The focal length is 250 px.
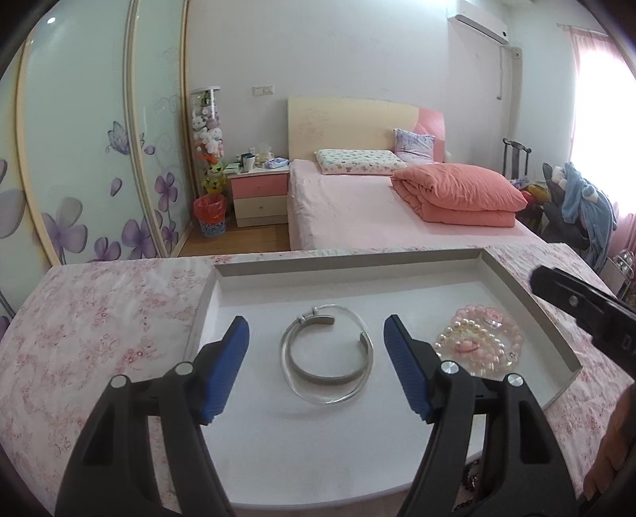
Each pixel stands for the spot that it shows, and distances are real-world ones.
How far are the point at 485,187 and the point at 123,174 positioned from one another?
1.889m

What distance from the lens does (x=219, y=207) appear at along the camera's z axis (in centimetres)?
171.4

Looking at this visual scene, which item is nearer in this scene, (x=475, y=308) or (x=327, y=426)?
(x=327, y=426)

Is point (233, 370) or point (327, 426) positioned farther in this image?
point (327, 426)

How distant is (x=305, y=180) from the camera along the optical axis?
1.519 m

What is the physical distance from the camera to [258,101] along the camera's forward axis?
1680 millimetres

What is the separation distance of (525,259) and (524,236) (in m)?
1.091

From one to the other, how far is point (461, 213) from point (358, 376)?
1141mm

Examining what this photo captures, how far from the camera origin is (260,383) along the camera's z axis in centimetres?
16.3

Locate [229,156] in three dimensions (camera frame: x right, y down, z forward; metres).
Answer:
(-0.761, -0.901, 1.906)

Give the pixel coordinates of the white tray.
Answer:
(554,330)

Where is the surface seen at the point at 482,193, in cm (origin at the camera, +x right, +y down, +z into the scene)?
(82.2, -32.9, 98.2)

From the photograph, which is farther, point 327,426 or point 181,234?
point 181,234

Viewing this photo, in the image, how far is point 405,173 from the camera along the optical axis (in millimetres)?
1276

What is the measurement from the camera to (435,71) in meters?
1.618

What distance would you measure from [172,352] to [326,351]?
13.6cm

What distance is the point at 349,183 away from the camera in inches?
58.81

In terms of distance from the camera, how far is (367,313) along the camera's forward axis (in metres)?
0.223
